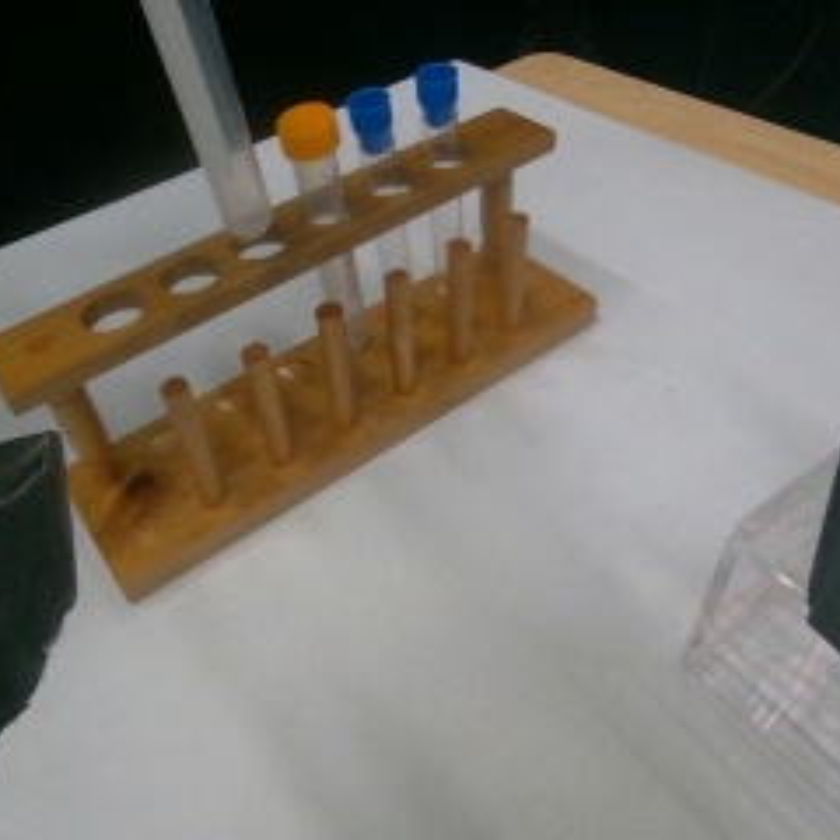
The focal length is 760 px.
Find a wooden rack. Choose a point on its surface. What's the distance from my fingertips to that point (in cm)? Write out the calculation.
Where the fingertips would meet: pixel (423, 463), depth ≈ 11.2 cm
Wooden rack: pixel (180, 484), depth ≈ 29.7 cm
Forward = object depth − fingertip depth = 29.7 − 11.2 = 18.5 cm
Right of the fingertips ≈ -8.0 cm
Down from the fingertips ≈ 1.9 cm
Total distance = √(forward² + right² + down²) = √(18.5² + (-8.0)² + 1.9²) = 20.2 cm
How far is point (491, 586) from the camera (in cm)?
26.9
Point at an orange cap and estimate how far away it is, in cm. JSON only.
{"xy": [309, 124], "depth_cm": 25.5}
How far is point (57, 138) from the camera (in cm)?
108.6
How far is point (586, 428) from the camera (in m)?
0.315
